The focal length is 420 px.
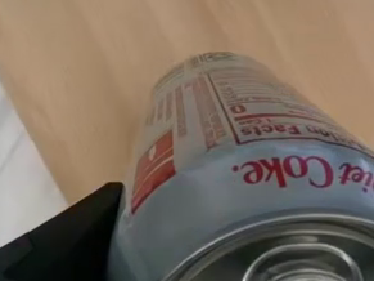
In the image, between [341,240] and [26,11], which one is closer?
[341,240]

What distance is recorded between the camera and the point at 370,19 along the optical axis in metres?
0.224

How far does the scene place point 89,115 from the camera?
0.623ft

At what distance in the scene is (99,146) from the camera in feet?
0.625

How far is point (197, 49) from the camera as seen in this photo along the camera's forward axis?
0.202 meters

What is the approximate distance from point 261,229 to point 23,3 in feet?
0.542

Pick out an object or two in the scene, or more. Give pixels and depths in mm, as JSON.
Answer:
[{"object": "board", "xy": [170, 14], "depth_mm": 200}, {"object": "silver Diet Coke can", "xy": [271, 156], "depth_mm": 73}]

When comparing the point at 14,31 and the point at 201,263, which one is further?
the point at 14,31

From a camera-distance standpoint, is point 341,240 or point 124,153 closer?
point 341,240

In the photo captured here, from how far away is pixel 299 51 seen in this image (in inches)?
8.43

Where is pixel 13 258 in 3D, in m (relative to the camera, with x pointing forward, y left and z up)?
(0.069, 0.028, -0.019)

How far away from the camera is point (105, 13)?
0.194 m

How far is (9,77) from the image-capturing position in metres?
0.183

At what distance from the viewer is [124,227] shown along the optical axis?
0.081m

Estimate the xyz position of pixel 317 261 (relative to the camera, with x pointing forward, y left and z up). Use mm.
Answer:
(73, -23, -21)

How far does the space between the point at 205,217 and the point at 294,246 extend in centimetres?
1.6

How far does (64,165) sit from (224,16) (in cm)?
10.5
